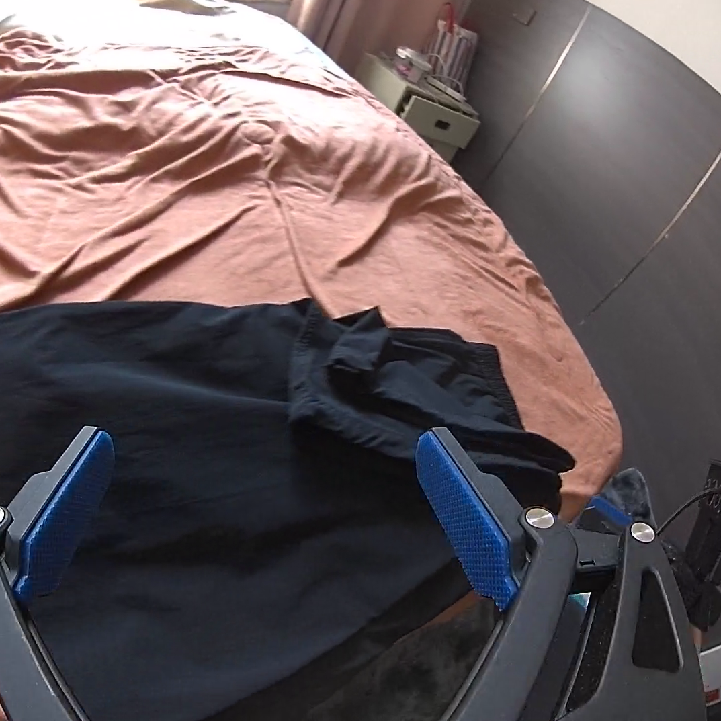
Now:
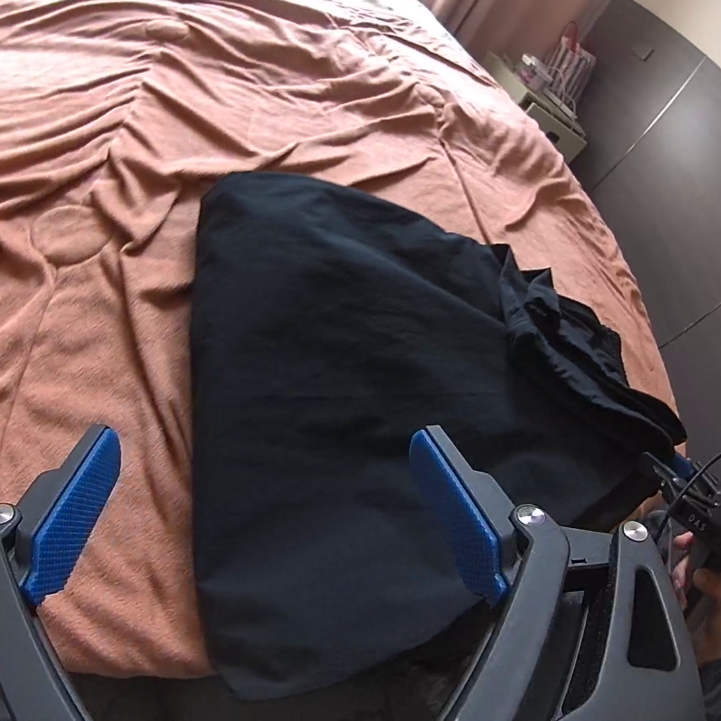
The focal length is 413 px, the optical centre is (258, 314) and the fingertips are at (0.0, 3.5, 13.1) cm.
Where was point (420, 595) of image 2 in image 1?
[204, 684]
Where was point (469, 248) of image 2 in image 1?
[254, 319]
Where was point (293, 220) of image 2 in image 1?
[27, 360]
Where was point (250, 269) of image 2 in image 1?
out of view
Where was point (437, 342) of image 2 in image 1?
[185, 450]
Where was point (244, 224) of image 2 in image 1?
out of view
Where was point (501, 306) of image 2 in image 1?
[287, 382]
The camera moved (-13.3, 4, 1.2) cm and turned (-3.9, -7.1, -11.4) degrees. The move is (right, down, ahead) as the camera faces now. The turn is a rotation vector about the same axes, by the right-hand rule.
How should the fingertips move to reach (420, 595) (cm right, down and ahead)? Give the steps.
Match in image 1: (204, 684)
Lens distortion: too large to triangulate
Estimated depth ≈ 16.0 cm
Right of the camera ≈ 8.1 cm
Down from the camera ≈ 14.0 cm
From the fingertips = (right, down, depth) − fingertips = (8.1, 14.0, 16.0) − (0.0, 3.5, 13.1) = (8.1, 10.5, 2.9) cm
Would closing now pinch that exact spot? no
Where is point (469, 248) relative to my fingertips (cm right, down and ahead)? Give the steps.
Match in image 1: (254, 319)
Lens distortion: too large to triangulate
Estimated depth ≈ 29.7 cm
Right of the camera ≈ 16.8 cm
Down from the camera ≈ -5.3 cm
From the fingertips = (right, down, depth) − fingertips = (16.8, -5.3, 29.7) − (0.0, 3.5, 13.1) = (16.8, -8.8, 16.6) cm
Would closing now pinch that exact spot? no
